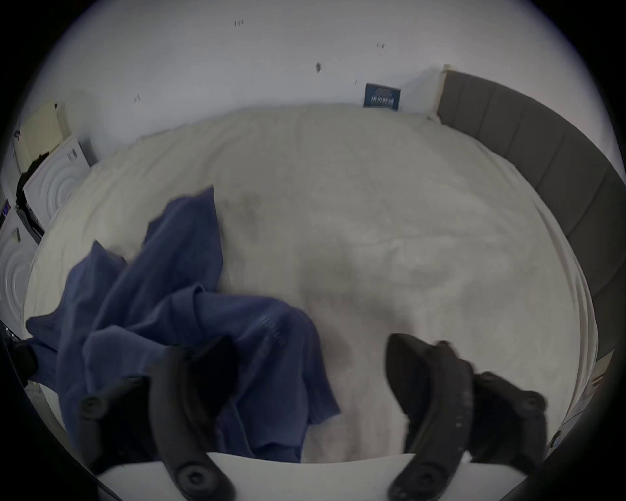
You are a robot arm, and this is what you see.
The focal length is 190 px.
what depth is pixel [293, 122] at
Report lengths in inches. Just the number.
16.0
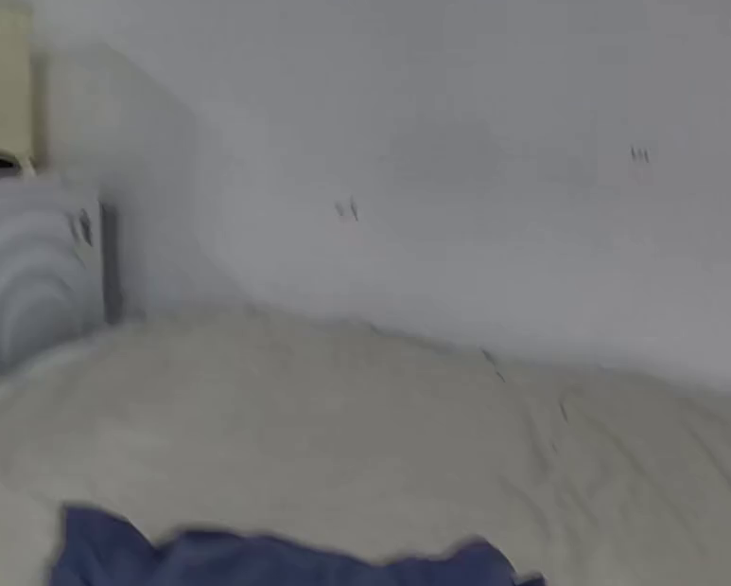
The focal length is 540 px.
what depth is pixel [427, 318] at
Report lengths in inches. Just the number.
49.6
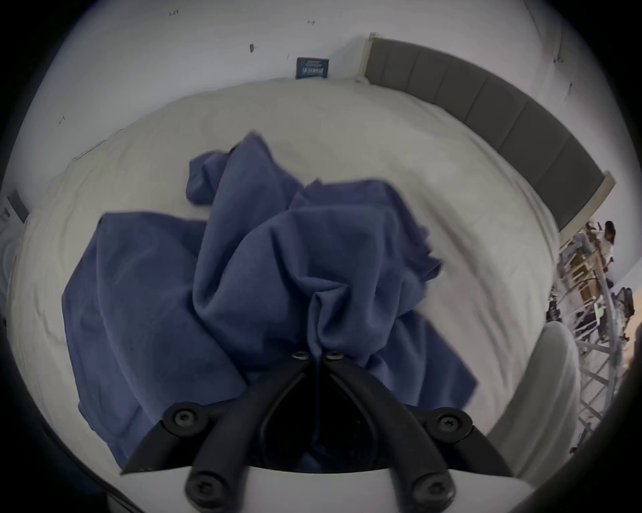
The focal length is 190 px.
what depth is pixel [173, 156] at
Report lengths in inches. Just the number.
7.6
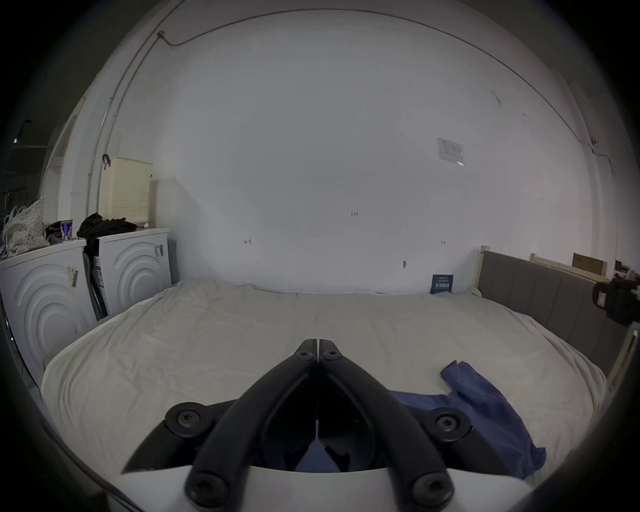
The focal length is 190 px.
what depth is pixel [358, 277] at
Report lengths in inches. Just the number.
44.8
